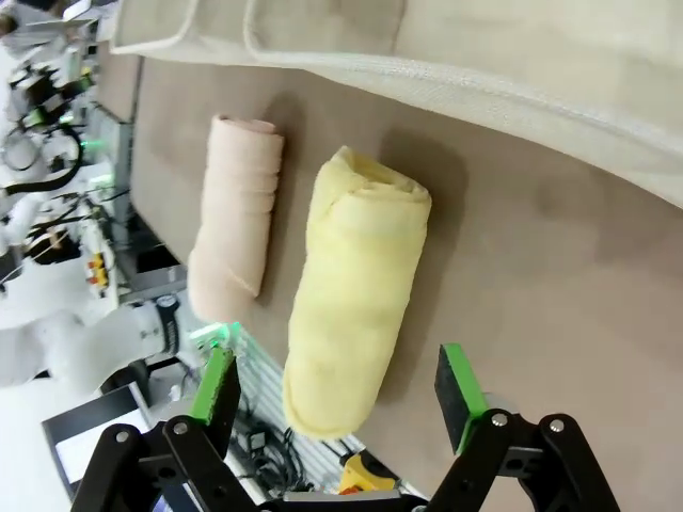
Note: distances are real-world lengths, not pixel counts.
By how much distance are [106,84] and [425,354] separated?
222.6 cm

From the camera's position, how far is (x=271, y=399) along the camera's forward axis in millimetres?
749

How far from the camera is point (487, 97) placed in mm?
117

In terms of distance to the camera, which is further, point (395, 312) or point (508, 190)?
point (395, 312)

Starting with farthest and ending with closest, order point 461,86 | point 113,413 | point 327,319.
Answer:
point 113,413 → point 327,319 → point 461,86

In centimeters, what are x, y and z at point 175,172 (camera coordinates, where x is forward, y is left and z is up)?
(57.3, 27.1, 14.8)

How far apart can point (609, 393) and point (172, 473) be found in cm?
24.0

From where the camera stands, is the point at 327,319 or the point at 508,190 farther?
the point at 327,319

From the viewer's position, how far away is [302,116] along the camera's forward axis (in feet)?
1.134

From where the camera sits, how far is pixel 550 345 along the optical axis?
0.219m

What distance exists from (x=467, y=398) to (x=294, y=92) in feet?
1.078

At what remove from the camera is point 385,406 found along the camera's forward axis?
0.329 metres

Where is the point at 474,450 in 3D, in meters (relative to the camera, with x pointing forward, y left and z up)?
(0.086, -0.034, -0.048)

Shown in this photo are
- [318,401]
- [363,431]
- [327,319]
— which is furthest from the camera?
[363,431]

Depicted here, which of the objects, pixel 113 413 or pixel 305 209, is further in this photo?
pixel 113 413

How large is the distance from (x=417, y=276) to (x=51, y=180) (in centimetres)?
71.9

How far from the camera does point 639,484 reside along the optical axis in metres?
0.172

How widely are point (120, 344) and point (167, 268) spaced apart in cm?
126.2

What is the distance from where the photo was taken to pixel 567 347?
0.691 feet

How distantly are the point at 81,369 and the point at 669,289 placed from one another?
2.639 feet

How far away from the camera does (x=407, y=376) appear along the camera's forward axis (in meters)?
0.307

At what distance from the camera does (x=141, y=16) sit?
1.209 ft

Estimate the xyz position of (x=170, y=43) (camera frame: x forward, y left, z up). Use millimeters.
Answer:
(236, 130, 166)
